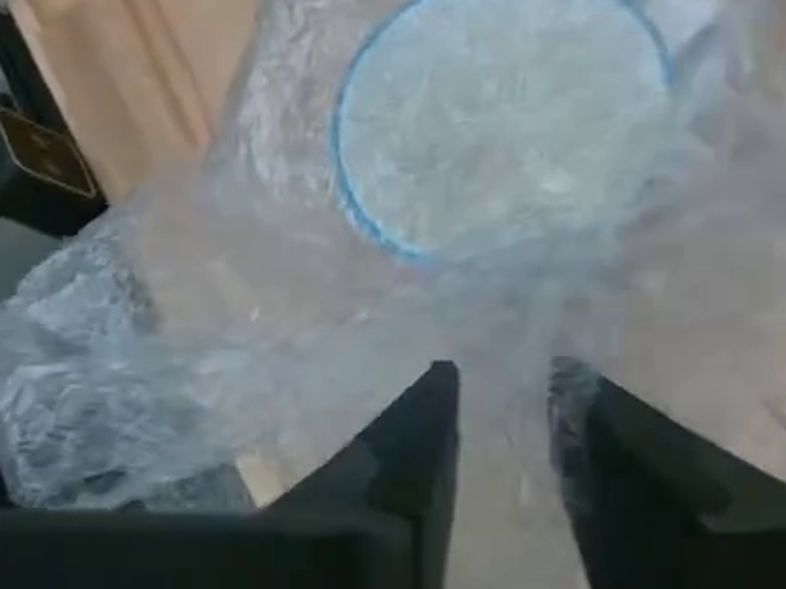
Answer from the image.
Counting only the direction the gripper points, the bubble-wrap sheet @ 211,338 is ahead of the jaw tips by 15 cm.
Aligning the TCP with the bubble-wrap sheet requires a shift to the left.
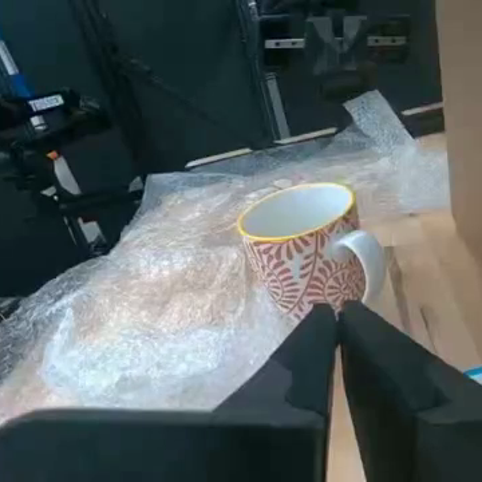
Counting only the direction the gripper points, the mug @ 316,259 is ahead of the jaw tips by 15 cm.
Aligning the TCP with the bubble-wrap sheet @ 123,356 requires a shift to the left.
